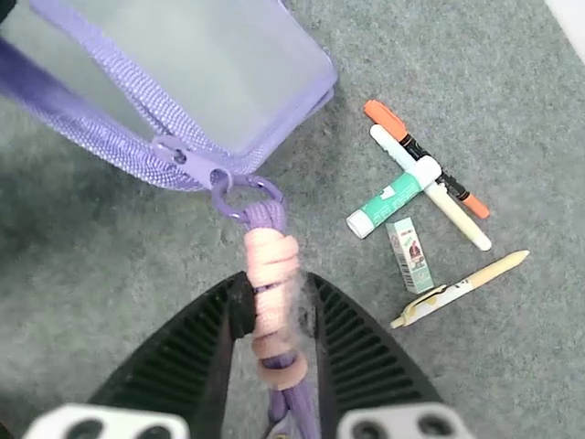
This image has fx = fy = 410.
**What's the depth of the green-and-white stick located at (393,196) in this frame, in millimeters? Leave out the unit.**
309

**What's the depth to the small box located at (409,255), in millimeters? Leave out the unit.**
318

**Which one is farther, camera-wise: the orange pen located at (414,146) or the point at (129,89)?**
orange pen located at (414,146)

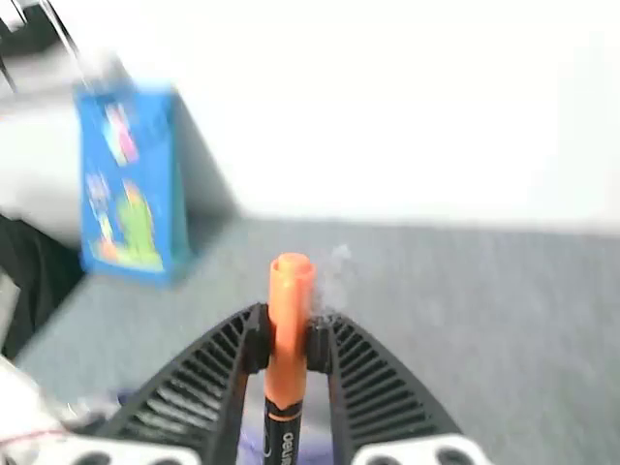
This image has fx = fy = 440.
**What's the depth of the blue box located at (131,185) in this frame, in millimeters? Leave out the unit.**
653

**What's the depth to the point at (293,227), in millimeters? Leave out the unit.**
655

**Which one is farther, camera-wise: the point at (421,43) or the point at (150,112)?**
point at (150,112)

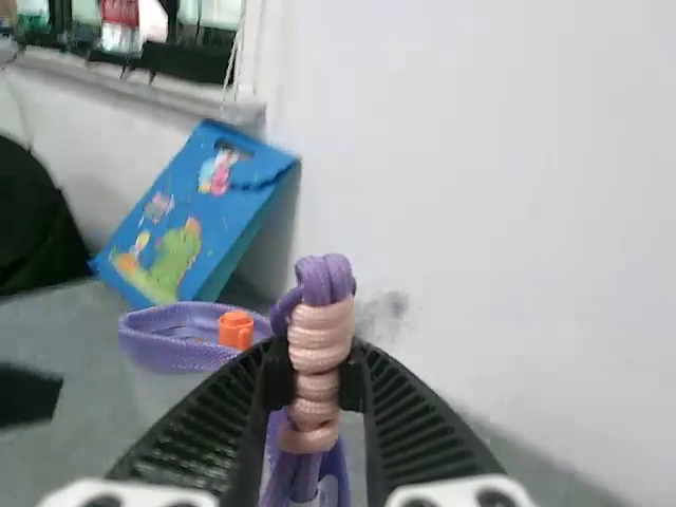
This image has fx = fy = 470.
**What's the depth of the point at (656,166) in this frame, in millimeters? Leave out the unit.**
371

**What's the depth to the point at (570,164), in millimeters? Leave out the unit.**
410

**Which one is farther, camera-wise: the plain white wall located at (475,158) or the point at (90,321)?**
point at (90,321)

